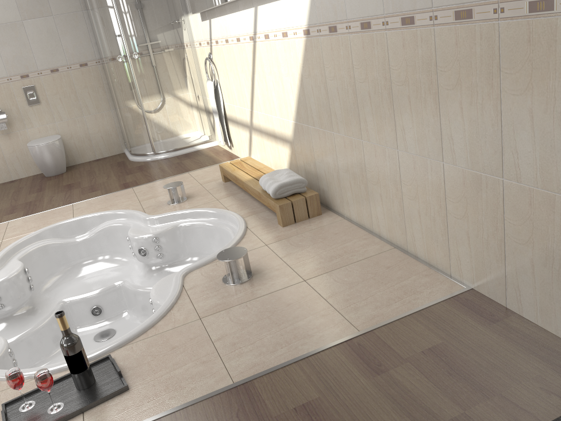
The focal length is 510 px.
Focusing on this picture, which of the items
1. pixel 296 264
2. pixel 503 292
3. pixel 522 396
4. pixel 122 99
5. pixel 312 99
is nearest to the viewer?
pixel 522 396

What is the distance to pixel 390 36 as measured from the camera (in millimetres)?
2053

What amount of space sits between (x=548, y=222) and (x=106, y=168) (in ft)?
15.1

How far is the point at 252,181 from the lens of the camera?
346cm

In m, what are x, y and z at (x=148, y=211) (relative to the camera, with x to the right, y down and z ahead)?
(-0.97, 0.01, 3.71)

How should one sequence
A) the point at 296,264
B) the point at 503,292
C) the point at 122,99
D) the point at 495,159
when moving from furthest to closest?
the point at 122,99, the point at 296,264, the point at 503,292, the point at 495,159

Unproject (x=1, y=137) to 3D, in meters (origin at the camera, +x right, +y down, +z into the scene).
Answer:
(-2.98, -0.78, 5.43)

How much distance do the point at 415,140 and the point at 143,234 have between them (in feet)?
6.63

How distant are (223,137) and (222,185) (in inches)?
45.6

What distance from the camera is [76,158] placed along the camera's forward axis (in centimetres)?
577

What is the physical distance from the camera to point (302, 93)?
301cm

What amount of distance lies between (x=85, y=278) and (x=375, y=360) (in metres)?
2.69

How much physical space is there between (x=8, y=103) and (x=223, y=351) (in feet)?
15.2

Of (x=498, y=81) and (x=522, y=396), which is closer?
(x=522, y=396)

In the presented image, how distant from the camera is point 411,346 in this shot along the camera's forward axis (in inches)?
69.7

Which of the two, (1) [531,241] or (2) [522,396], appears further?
(1) [531,241]

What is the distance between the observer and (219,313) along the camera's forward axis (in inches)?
86.7

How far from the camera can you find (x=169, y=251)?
3477 millimetres

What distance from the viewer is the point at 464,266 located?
204 centimetres

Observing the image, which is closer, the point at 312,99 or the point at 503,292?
the point at 503,292

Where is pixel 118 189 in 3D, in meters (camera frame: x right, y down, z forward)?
(-1.42, -0.18, 4.44)

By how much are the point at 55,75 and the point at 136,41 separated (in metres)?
1.19

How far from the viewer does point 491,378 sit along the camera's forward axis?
61.6 inches
